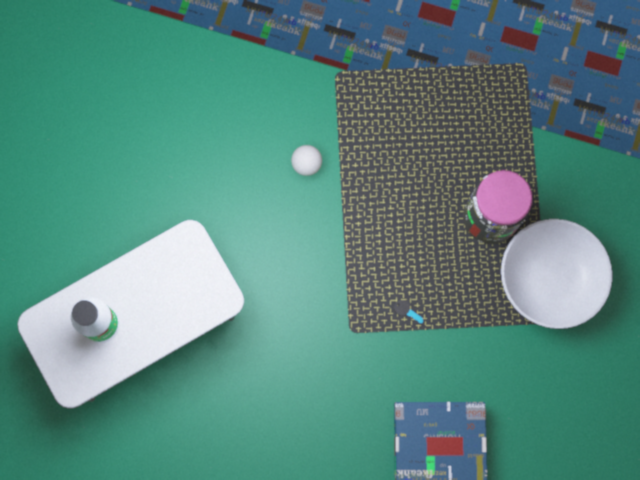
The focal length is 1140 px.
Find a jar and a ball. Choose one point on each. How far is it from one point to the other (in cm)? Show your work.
Jar: pixel (497, 207), depth ≈ 147.6 cm
Ball: pixel (306, 160), depth ≈ 157.8 cm
Offset in the image plane ≈ 25.8 cm
Depth offset = 157.8 - 147.6 = 10.2 cm
Distance = √(offset in the image plane² + depth offset²) = √(25.8² + 10.2²) = 27.7 cm
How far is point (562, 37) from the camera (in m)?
2.401
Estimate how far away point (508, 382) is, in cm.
156.1
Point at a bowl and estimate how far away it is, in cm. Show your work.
Position in the image: (556, 273)
Edge pixels: (517, 234), (595, 312)
Size in the image = √((595 - 517)² + (312 - 234)²) = 110 px
Physical size ≈ 15.0 cm
Depth = focal length · physical size / size in the image = 1140 · 15.0 / 110 = 155.5 cm
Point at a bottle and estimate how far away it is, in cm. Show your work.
Position in the image: (95, 320)
Edge pixels: (85, 335), (105, 304)
Size in the image = √((105 - 85)² + (335 - 304)²) = 37 px
Physical size ≈ 4.5 cm
Depth = focal length · physical size / size in the image = 1140 · 4.5 / 37 = 138.6 cm
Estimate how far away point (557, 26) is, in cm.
240.5
